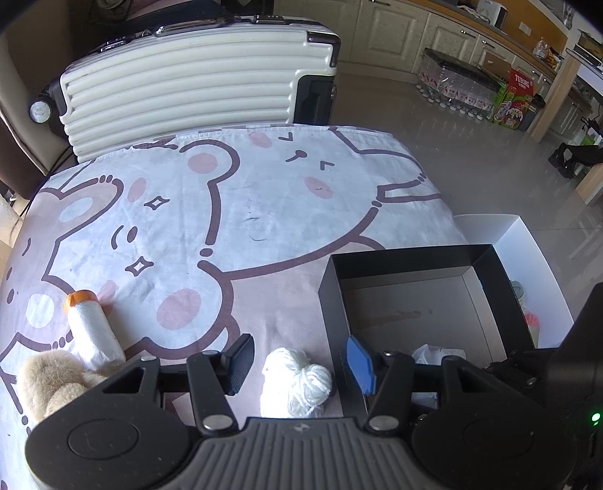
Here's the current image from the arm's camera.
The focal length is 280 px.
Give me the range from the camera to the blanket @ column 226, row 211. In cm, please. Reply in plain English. Along the camera's viewing axis, the blanket @ column 226, row 211 is 33.5 centimetres out.
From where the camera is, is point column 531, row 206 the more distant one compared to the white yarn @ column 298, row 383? yes
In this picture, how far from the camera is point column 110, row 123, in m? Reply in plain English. Point column 110, row 123 lies at roughly 0.339 metres from the camera.
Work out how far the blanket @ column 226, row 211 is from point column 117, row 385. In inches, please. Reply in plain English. The blanket @ column 226, row 211 and point column 117, row 385 are 11.4 inches apart.
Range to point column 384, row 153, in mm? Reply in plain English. Looking through the camera, point column 384, row 153 is about 439 millimetres away.
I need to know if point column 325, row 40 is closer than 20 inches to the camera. yes
